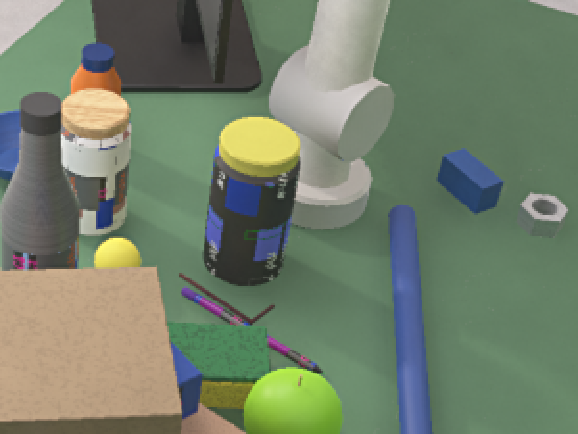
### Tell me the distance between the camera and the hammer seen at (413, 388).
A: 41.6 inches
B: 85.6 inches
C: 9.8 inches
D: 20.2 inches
A

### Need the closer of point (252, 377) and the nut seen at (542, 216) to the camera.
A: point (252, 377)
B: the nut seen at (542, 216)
A

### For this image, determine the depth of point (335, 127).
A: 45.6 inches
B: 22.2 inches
A

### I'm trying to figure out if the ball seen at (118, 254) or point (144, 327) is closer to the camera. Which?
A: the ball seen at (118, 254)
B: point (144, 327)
B

